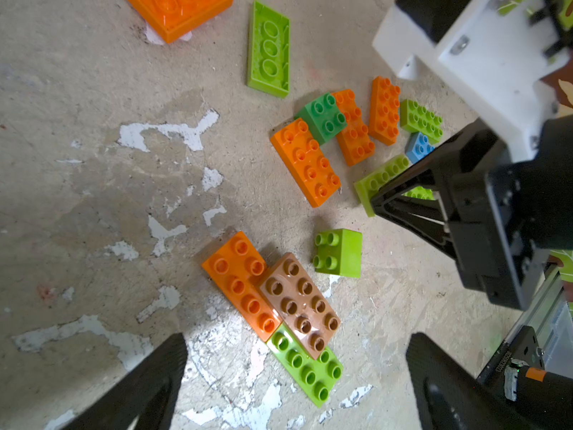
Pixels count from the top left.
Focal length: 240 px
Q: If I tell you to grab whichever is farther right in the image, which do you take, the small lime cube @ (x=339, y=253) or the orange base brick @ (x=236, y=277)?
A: the small lime cube
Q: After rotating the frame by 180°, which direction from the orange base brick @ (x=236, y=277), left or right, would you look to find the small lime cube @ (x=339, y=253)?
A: left
